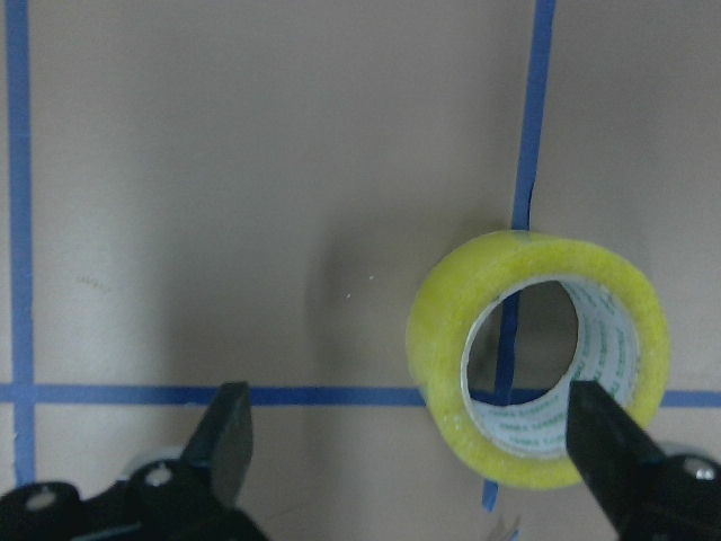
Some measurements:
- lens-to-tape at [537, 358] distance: 28.0 centimetres
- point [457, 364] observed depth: 22.3 centimetres
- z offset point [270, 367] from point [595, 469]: 14.0 centimetres
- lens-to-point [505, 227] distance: 26.8 centimetres
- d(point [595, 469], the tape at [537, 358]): 15.7 centimetres
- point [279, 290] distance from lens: 26.1 centimetres
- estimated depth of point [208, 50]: 24.1 centimetres
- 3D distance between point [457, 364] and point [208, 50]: 18.0 centimetres
